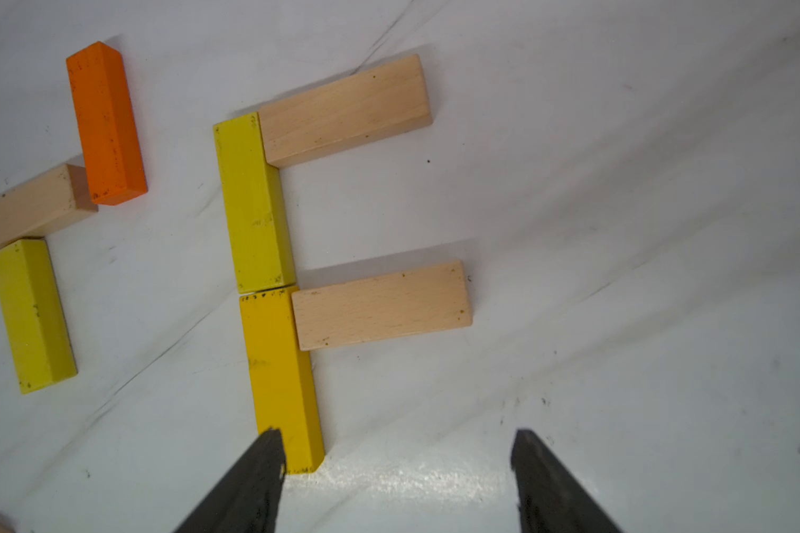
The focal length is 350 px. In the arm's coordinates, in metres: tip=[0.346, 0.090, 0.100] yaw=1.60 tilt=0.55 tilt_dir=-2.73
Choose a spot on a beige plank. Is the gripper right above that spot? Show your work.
Beige plank: pixel (415, 301)
Where the gripper would land: (434, 368)
Error right in the image ≈ -0.008 m
Error up in the image ≈ 0.032 m
Image right, in the arm's axes = (cos(yaw), sin(yaw)) = (cos(1.60), sin(1.60)) = (-0.029, 1.000)
Image up, in the arm's axes = (-sin(yaw), cos(yaw)) = (-1.000, -0.029)
Move = error right × image right + error up × image up = -0.008 × (-0.029, 1.000) + 0.032 × (-1.000, -0.029) = (-0.032, -0.009) m
Goal = tip + move = (0.346, 0.090) + (-0.032, -0.009) = (0.314, 0.081) m
Distance to move = √((-0.032)² + (-0.009)²) = 0.033 m
Lined up (within 0.02 m)? 0.033 ≥ 0.02, so no
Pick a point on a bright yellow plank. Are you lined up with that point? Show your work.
Bright yellow plank: pixel (253, 192)
Where the gripper would land: (434, 368)
Error right in the image ≈ -0.095 m
Error up in the image ≈ 0.084 m
Image right, in the arm's axes = (cos(yaw), sin(yaw)) = (cos(1.60), sin(1.60)) = (-0.029, 1.000)
Image up, in the arm's axes = (-sin(yaw), cos(yaw)) = (-1.000, -0.029)
Move = error right × image right + error up × image up = -0.095 × (-0.029, 1.000) + 0.084 × (-1.000, -0.029) = (-0.081, -0.097) m
Goal = tip + move = (0.346, 0.090) + (-0.081, -0.097) = (0.265, -0.007) m
Distance to move = √((-0.081)² + (-0.097)²) = 0.126 m
Lined up (within 0.02 m)? 0.126 ≥ 0.02, so no
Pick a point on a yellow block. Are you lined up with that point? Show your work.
Yellow block: pixel (24, 273)
Where the gripper would land: (434, 368)
Error right in the image ≈ -0.258 m
Error up in the image ≈ 0.042 m
Image right, in the arm's axes = (cos(yaw), sin(yaw)) = (cos(1.60), sin(1.60)) = (-0.029, 1.000)
Image up, in the arm's axes = (-sin(yaw), cos(yaw)) = (-1.000, -0.029)
Move = error right × image right + error up × image up = -0.258 × (-0.029, 1.000) + 0.042 × (-1.000, -0.029) = (-0.035, -0.259) m
Goal = tip + move = (0.346, 0.090) + (-0.035, -0.259) = (0.311, -0.169) m
Distance to move = √((-0.035)² + (-0.259)²) = 0.261 m
Lined up (within 0.02 m)? 0.261 ≥ 0.02, so no
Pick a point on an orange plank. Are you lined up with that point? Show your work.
Orange plank: pixel (108, 134)
Where the gripper would land: (434, 368)
Error right in the image ≈ -0.192 m
Error up in the image ≈ 0.119 m
Image right, in the arm's axes = (cos(yaw), sin(yaw)) = (cos(1.60), sin(1.60)) = (-0.029, 1.000)
Image up, in the arm's axes = (-sin(yaw), cos(yaw)) = (-1.000, -0.029)
Move = error right × image right + error up × image up = -0.192 × (-0.029, 1.000) + 0.119 × (-1.000, -0.029) = (-0.113, -0.195) m
Goal = tip + move = (0.346, 0.090) + (-0.113, -0.195) = (0.233, -0.105) m
Distance to move = √((-0.113)² + (-0.195)²) = 0.225 m
Lined up (within 0.02 m)? 0.225 ≥ 0.02, so no
